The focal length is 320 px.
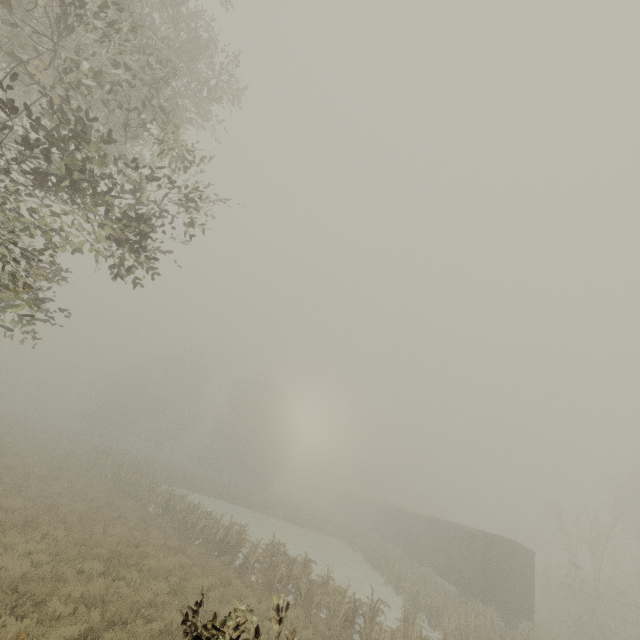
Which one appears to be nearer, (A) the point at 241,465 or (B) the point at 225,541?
(B) the point at 225,541

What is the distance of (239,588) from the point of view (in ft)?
40.5

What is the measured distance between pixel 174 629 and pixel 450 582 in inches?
878

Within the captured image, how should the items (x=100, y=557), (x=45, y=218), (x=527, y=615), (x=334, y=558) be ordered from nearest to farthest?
(x=45, y=218) < (x=100, y=557) < (x=527, y=615) < (x=334, y=558)

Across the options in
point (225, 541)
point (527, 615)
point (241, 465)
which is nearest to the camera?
point (225, 541)

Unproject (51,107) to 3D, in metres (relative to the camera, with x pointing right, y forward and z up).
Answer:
(-4.36, 5.20, 3.45)

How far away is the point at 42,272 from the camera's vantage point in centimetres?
530

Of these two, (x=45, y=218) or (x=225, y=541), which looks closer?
(x=45, y=218)

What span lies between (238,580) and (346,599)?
437 centimetres

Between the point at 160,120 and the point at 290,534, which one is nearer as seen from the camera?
the point at 160,120

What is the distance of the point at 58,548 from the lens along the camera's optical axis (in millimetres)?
10578

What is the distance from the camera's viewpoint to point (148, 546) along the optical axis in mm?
13094

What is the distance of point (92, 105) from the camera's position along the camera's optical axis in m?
9.16

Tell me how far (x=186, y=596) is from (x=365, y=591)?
55.3 feet

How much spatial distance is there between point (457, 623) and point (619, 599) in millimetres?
15517

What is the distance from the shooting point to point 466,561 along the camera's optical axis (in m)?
21.7

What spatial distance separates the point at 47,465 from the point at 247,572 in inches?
644

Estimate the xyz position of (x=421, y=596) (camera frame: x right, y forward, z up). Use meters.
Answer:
(6.49, 20.45, -17.67)
